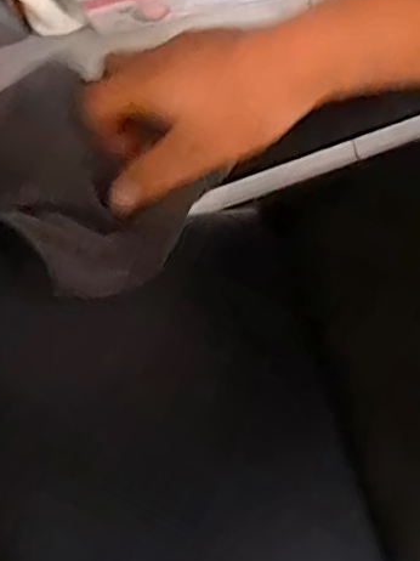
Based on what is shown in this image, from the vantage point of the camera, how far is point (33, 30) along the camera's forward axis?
1.003m

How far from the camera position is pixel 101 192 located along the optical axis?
0.370 m

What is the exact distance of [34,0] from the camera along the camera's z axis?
35.19 inches

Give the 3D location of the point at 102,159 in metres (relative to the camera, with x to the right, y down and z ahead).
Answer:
(-0.059, -0.068, 0.376)

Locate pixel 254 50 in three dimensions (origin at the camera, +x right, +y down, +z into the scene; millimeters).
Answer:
(21, -115, 323)

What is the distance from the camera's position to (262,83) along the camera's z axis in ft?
1.091

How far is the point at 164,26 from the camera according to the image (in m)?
1.005

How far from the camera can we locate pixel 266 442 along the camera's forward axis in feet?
2.301

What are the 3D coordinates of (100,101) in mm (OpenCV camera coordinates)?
(-61, -99, 369)

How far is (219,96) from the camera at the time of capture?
338 mm

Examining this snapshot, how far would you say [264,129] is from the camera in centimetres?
34.8

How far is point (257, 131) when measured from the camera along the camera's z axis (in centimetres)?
34.9
